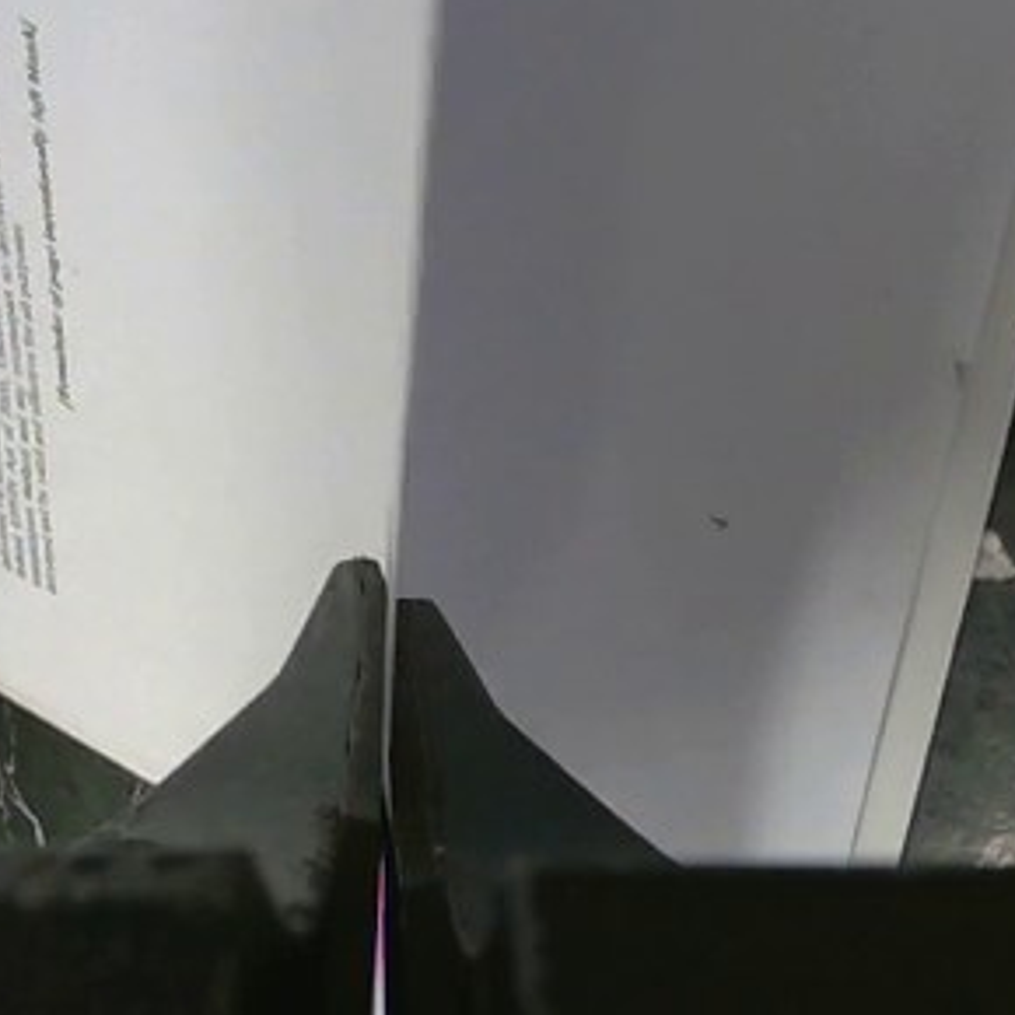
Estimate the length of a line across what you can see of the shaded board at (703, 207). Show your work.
Real size ≈ 6.7 cm
Edge pixels: (427, 191), (1014, 227)
Size in the image = √((1014 − 427)² + (227 − 191)²) = 588 px
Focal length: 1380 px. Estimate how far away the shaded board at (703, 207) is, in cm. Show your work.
Distance from the camera = focal length × real size ÷ size in the image = 1380 × 6.7 ÷ 588 = 15.7 cm
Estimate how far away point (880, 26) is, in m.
0.133
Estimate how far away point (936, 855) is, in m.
0.174
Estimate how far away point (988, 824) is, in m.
0.167
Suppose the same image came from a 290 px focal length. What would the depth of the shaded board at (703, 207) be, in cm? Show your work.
Distance from the camera = focal length × real size ÷ size in the image = 290 × 6.7 ÷ 588 = 3.3 cm
